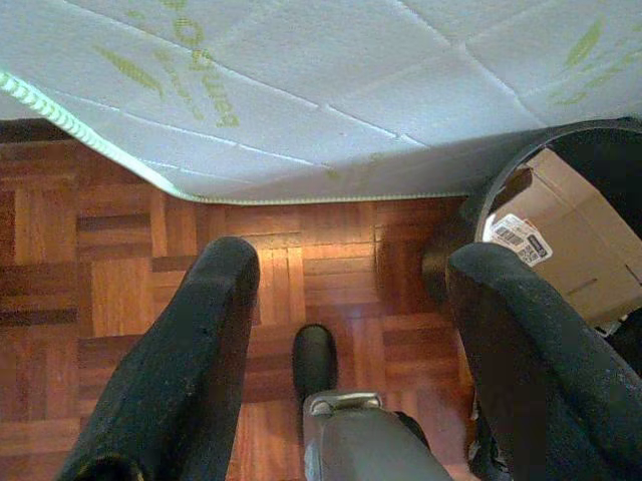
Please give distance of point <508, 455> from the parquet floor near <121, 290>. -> I get 68 centimetres.
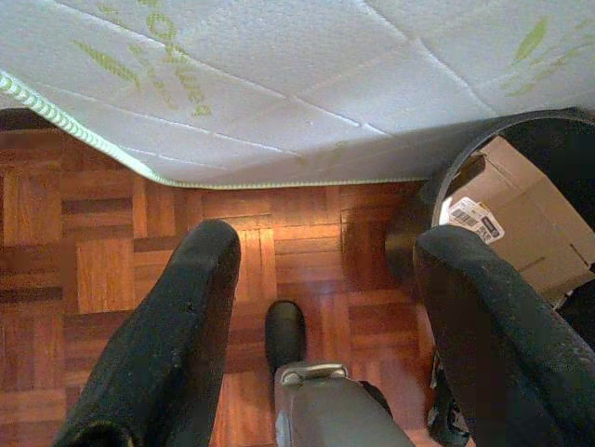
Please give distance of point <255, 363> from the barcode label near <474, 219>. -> I get 42 centimetres.
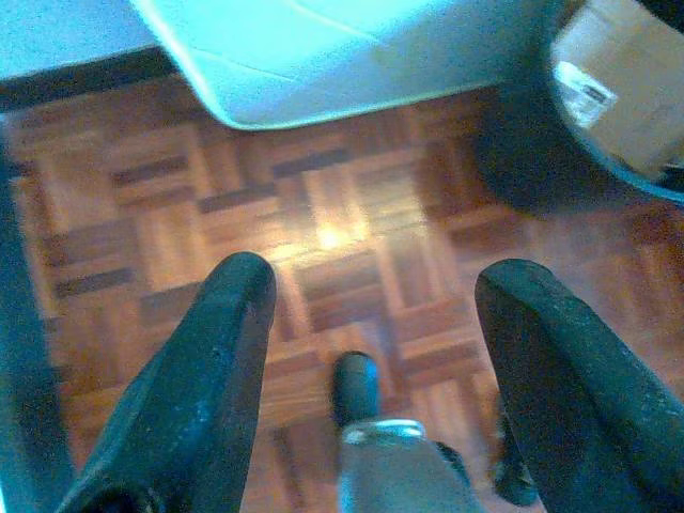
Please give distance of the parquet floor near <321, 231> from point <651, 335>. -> I get 54 centimetres.
